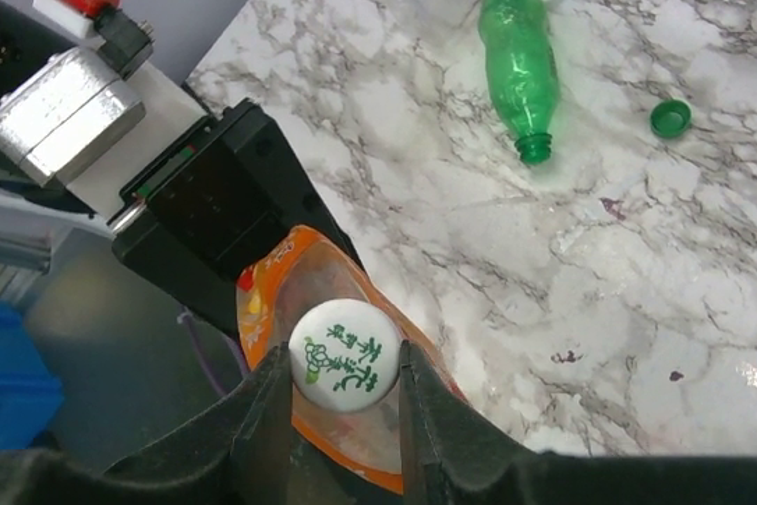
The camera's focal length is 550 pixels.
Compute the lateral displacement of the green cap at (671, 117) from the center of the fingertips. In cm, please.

It's 25.6 cm to the right.

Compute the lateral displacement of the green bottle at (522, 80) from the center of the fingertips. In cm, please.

It's 13.5 cm to the right.

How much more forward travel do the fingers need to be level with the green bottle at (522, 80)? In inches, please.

The green bottle at (522, 80) is 13.8 in ahead.

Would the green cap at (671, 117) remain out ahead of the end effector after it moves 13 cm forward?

Yes

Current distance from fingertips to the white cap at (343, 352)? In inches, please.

Approximately 0.6 in.

